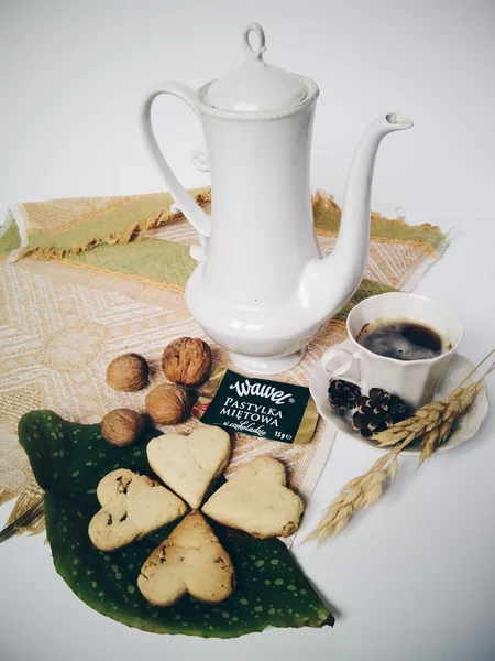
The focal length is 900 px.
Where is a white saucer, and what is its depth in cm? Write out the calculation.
Location: (441, 392)
Edges: (311, 394), (487, 405)
Span in the image = sqrt((487 - 311)^2 + (405 - 394)^2) = 176 px
Real span: about 13.7 cm
Depth = focal length * real span / span in the image = 900 * 13.7 / 176 = 70.1 cm
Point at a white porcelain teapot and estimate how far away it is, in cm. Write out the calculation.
Location: (266, 212)
Edges: (253, 23), (279, 370)
Span in the image = sqrt((279 - 253)^2 + (370 - 23)^2) = 348 px
Real span: about 26.3 cm
Depth = focal length * real span / span in the image = 900 * 26.3 / 348 = 68.0 cm
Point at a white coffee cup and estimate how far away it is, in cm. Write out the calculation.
Location: (393, 368)
Edges: (323, 368), (462, 328)
Span in the image = sqrt((462 - 323)^2 + (368 - 328)^2) = 145 px
Real span: about 10.9 cm
Depth = focal length * real span / span in the image = 900 * 10.9 / 145 = 67.7 cm
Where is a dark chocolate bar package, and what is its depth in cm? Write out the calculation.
Location: (257, 407)
Edges: (200, 394), (317, 420)
Span in the image = sqrt((317 - 200)^2 + (420 - 394)^2) = 120 px
Real span: about 9.6 cm
Depth = focal length * real span / span in the image = 900 * 9.6 / 120 = 72.0 cm
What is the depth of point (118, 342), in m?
0.823
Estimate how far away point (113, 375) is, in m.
0.750
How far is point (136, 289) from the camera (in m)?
0.900
